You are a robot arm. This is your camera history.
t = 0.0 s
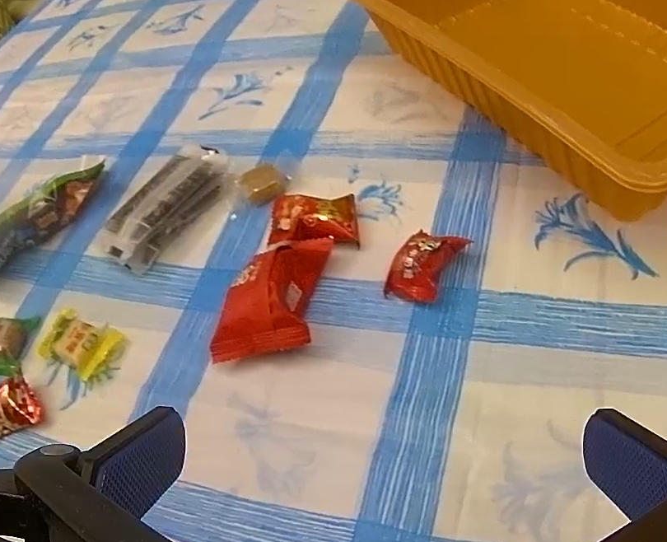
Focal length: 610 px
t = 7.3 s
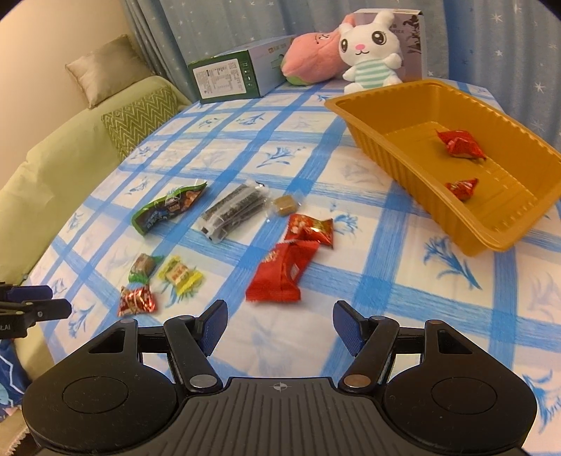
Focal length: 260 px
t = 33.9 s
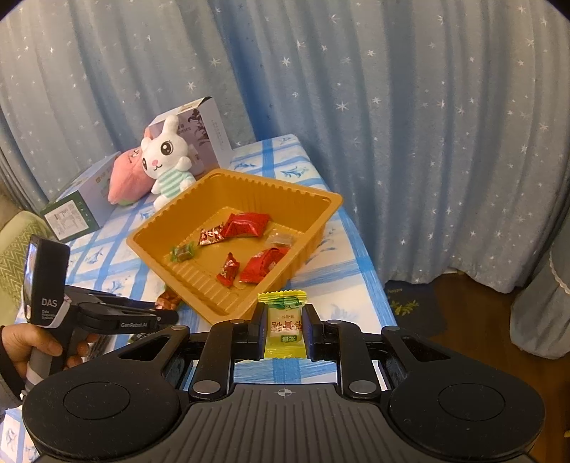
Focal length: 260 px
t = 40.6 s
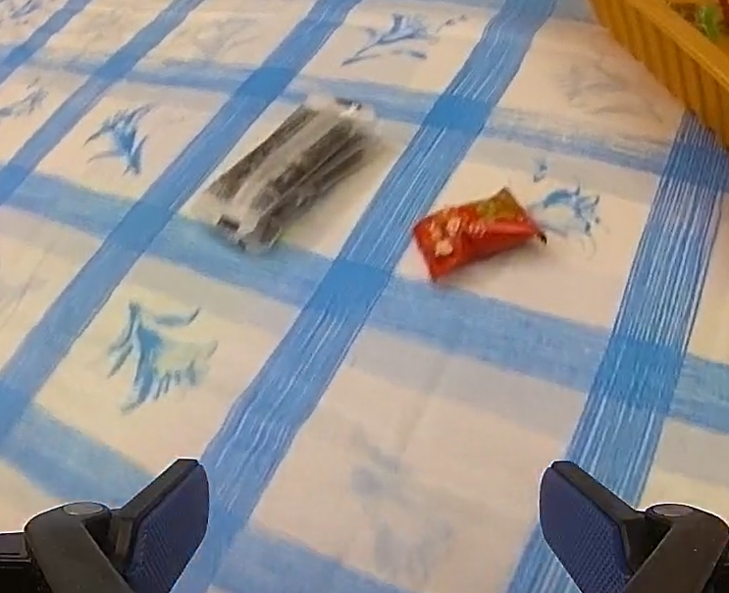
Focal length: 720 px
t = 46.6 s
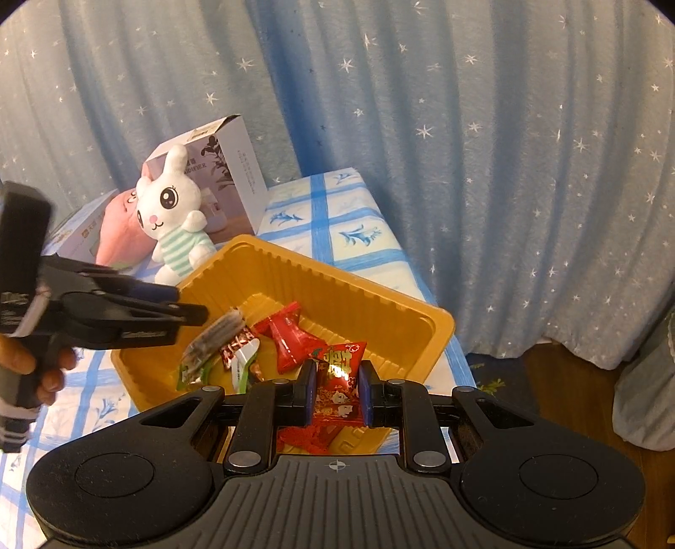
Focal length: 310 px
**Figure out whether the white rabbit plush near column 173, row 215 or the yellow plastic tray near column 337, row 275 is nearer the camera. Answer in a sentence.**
I'd say the yellow plastic tray.

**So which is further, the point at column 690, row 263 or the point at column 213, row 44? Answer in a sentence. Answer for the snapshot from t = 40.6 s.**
It would be the point at column 213, row 44.

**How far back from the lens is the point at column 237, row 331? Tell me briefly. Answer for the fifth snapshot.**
Roughly 32.1cm from the viewpoint.

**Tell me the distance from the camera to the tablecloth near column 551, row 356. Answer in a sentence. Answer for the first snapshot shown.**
The camera is 24.3cm from the tablecloth near column 551, row 356.

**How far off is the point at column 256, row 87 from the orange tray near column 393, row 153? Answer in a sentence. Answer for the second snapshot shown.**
It comes to 46.1cm.

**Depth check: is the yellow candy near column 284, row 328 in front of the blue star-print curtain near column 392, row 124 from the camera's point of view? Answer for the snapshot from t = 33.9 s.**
Yes.

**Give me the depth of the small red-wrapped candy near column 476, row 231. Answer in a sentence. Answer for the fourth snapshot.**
I'd say 27.7cm.

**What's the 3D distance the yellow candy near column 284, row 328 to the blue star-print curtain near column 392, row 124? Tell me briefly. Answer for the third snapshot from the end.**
~67.4cm

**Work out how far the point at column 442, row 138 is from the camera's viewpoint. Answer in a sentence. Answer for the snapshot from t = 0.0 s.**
Its depth is about 34.5cm.

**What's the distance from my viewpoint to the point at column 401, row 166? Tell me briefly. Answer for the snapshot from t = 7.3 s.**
About 22.7cm.

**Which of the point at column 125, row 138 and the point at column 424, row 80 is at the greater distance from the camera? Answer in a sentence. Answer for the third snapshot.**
The point at column 125, row 138 is farther.

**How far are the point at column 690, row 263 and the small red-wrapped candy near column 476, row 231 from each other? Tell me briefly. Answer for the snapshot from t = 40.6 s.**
Approximately 8.5cm.

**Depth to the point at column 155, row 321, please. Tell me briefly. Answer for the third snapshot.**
25.0cm.

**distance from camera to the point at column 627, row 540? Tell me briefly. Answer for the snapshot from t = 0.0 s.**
About 6.3cm from the camera.

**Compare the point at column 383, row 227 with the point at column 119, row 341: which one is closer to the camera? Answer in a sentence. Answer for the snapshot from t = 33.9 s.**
It's the point at column 119, row 341.

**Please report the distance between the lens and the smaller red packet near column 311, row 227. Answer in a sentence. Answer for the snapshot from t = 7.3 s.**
It's roughly 23.9cm from the lens.

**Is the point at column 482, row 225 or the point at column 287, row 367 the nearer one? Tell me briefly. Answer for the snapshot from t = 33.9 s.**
The point at column 287, row 367, I think.

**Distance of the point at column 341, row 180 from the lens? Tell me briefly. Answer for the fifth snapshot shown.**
Roughly 58.8cm from the viewpoint.

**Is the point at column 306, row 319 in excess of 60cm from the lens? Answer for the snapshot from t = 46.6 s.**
No.

